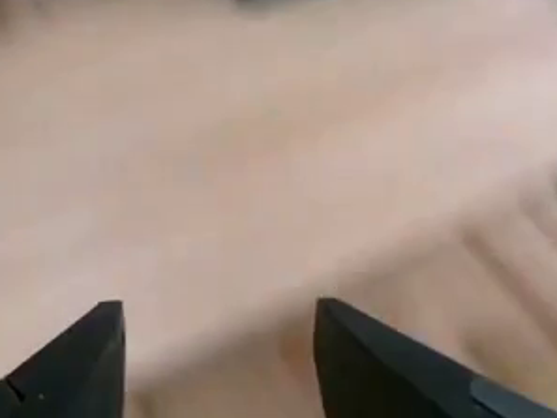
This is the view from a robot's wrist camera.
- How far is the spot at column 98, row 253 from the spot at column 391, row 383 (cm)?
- 16.4 cm
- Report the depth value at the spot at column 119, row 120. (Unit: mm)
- 264 mm
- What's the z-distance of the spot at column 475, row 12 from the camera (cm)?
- 29.9 cm
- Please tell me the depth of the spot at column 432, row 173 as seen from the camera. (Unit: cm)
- 24.5 cm
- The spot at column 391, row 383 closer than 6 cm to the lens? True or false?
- False
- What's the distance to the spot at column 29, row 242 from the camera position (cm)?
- 22.6 cm
